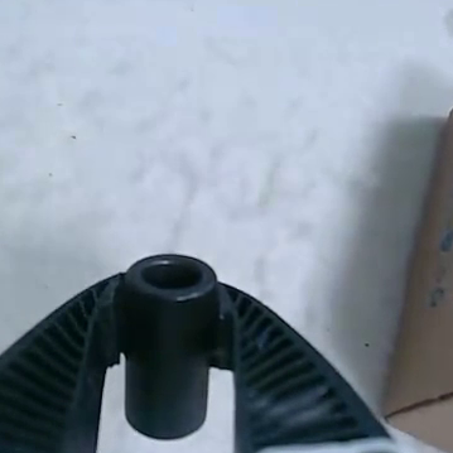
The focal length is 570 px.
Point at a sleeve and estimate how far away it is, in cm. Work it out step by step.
Position in the image: (167, 347)
Edges: (162, 438), (173, 255)
Span in the image = sqrt((173 - 162)**2 + (438 - 255)**2) = 183 px
Actual span ~ 4.2 cm
Depth = focal length * actual span / span in the image = 570 * 4.2 / 183 = 13.1 cm
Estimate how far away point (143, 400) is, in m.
0.127
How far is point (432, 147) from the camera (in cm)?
26.3
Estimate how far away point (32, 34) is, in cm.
25.5
